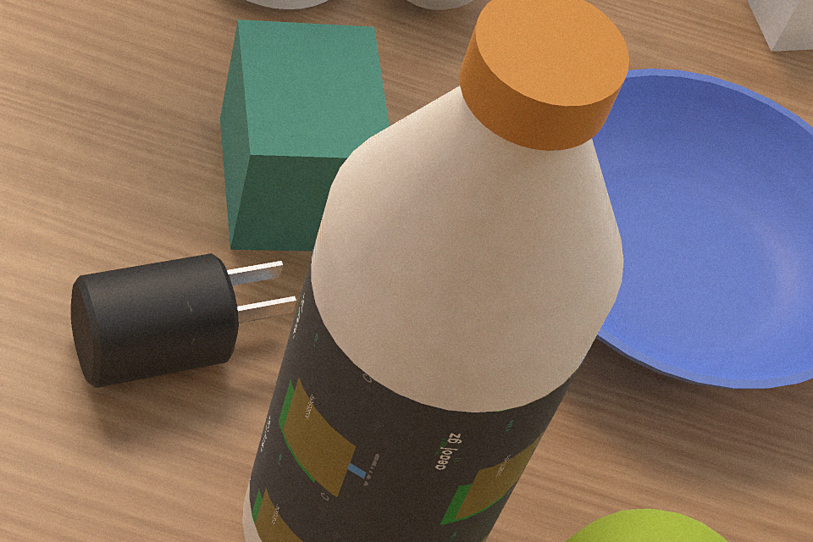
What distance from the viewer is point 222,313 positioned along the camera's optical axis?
472mm

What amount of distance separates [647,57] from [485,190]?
29.4 cm

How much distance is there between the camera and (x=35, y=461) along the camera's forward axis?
1.530 ft

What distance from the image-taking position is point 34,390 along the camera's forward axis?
1.572 feet

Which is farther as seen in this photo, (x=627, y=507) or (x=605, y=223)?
(x=627, y=507)

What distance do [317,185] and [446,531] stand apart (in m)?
0.13

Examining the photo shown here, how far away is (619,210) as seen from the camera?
1.831 feet

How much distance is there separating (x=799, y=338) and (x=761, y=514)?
6.1 cm

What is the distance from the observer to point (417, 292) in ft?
1.12

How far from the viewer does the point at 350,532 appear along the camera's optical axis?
413 millimetres

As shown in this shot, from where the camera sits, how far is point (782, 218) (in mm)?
565

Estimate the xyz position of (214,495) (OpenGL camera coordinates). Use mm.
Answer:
(-53, -63, -472)

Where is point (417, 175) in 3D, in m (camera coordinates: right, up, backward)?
(0.002, 0.019, -0.339)

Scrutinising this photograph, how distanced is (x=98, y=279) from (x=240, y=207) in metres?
0.06

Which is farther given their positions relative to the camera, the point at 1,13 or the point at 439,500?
the point at 1,13

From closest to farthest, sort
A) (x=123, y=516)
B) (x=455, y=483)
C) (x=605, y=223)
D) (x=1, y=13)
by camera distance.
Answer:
(x=605, y=223) → (x=455, y=483) → (x=123, y=516) → (x=1, y=13)

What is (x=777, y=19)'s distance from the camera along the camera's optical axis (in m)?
0.62
